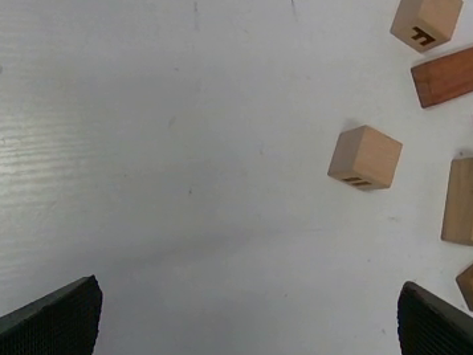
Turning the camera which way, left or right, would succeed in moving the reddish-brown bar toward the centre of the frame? Right.
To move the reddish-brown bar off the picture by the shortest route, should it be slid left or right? Right.
